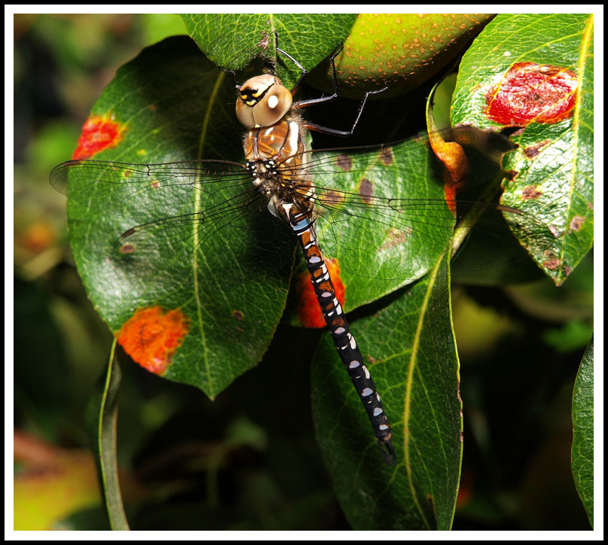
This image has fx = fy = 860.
The diseased leaf at 409,409 appears at a camera distance of 14 centimetres.
From the diseased leaf at 409,409 to the dragonfly at 291,202 it is 4 centimetres.
From the viewpoint of this photo, the green leaf at 169,257 is 14 centimetres away.
From the viewpoint of this photo, the unripe green fruit at 398,51 is 12 centimetres away.
The estimated depth of the dragonfly from the camera is 14 centimetres.
The distance from the camera to the point at 214,212 is 14 centimetres.
The point at 209,33 appears at a camera distance of 12 centimetres.
